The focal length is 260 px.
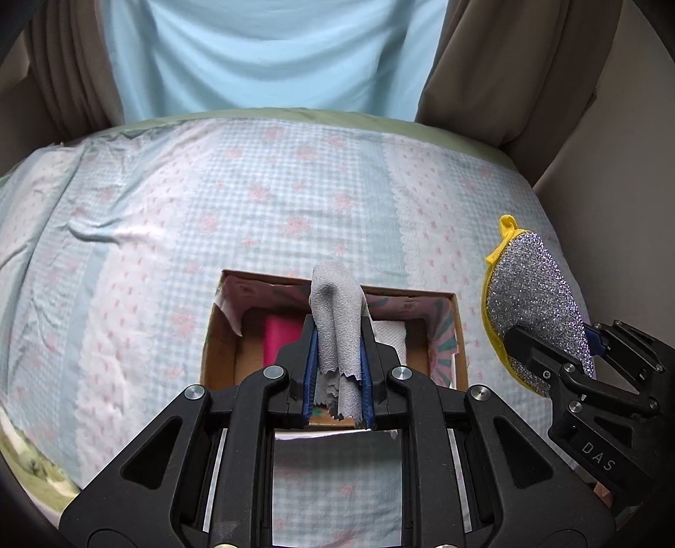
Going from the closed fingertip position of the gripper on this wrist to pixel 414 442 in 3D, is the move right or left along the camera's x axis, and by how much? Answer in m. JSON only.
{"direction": "right", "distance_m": 0.019}

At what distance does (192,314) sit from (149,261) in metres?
0.148

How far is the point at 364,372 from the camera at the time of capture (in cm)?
8.1

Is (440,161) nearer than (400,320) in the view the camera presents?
No

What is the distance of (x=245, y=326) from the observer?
0.359 meters

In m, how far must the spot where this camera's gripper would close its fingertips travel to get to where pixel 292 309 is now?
0.254

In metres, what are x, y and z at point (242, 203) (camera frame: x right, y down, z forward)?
(-0.191, -0.107, 0.481)

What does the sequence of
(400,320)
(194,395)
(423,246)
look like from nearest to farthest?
(194,395) < (400,320) < (423,246)

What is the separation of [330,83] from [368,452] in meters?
1.064

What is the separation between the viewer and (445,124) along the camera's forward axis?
758 millimetres

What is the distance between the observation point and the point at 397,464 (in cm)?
28.3

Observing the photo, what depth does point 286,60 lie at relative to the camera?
0.714 metres

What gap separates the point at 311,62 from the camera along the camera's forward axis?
0.728m

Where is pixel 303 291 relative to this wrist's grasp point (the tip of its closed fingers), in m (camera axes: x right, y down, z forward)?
(-0.047, 0.010, 0.203)

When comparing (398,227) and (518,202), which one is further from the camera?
(518,202)

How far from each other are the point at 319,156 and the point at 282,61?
0.505 m

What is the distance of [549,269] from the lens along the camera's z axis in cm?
11.4

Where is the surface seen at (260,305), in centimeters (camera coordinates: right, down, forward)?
(-11.7, 7.2, 37.0)

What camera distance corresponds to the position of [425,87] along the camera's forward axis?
2.239ft

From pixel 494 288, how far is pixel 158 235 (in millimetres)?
533

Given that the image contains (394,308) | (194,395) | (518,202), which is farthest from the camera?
(518,202)

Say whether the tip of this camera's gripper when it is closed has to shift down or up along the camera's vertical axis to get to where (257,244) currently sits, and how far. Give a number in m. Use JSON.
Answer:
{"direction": "up", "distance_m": 0.057}

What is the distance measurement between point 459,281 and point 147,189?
71.0 cm

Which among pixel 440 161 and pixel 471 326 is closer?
pixel 471 326

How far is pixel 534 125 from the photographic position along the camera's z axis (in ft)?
2.089

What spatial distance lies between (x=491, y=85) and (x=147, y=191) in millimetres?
986

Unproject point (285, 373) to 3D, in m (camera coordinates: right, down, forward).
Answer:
(-0.018, 0.038, 0.078)
